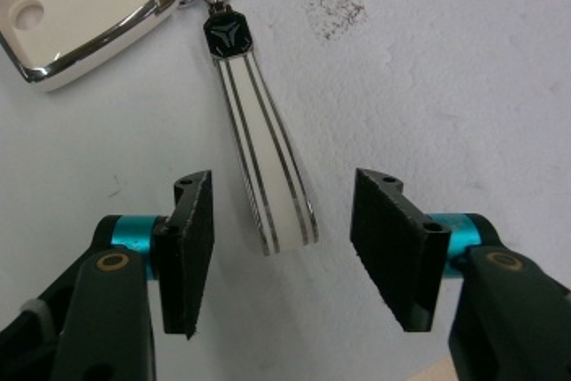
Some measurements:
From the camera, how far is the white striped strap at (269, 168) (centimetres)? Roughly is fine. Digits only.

12

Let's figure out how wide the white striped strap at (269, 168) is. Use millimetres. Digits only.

17

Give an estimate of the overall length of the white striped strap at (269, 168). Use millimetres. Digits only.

71

